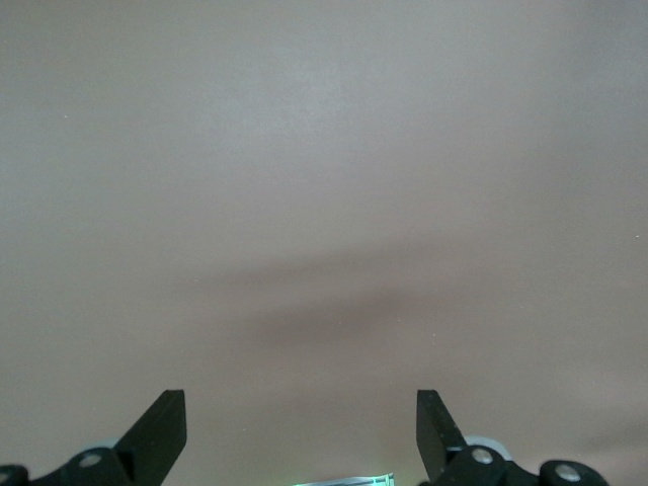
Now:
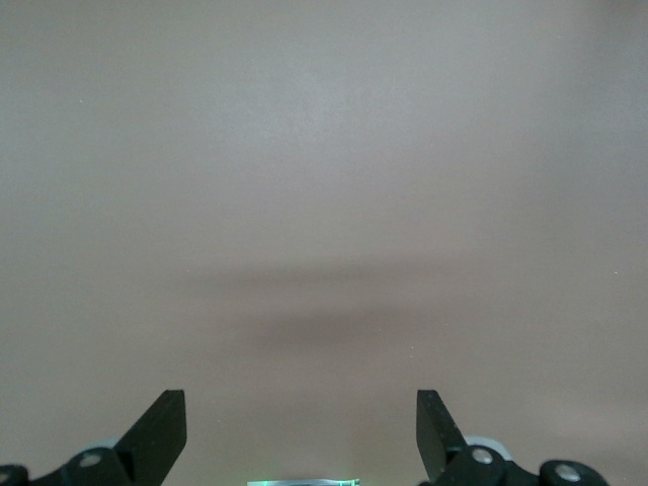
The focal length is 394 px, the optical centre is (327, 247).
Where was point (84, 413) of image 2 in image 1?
[107, 435]
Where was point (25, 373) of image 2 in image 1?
[43, 400]
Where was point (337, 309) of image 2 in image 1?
[353, 303]
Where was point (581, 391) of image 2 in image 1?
[611, 361]
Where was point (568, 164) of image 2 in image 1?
[578, 128]
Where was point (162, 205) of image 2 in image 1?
[162, 215]
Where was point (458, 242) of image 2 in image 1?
[471, 222]
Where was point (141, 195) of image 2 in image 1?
[139, 208]
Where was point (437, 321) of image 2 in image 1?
[457, 305]
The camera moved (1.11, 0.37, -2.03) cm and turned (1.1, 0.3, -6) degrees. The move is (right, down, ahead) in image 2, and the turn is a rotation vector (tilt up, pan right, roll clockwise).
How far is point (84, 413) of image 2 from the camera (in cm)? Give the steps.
Match in image 1: (107, 435)
Lens distortion: small
Without the rotation = (107, 435) rotated by (-1.1, -0.3, 6) degrees = (83, 420)
Parallax in y = 420 − 413 = 7 px, too small to triangulate
Depth by eye ≈ 65.2 cm
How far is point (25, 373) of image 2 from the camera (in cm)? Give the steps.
Match in image 1: (43, 400)
Lens distortion: small
Without the rotation = (43, 400) rotated by (-1.1, -0.3, 6) degrees = (23, 378)
Parallax in y = 378 − 373 = 5 px, too small to triangulate
Depth by eye ≈ 63.5 cm
